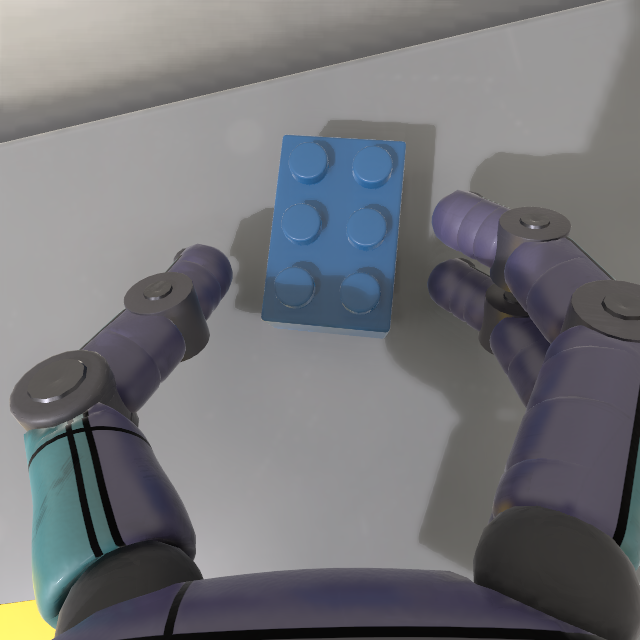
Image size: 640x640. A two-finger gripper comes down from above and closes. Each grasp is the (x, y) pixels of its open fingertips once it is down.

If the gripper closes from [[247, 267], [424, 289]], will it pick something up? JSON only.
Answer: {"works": true}

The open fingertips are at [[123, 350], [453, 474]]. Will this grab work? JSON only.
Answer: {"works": false, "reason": "misses"}

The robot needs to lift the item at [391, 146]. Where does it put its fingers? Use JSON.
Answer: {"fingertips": [[230, 235], [447, 252]]}

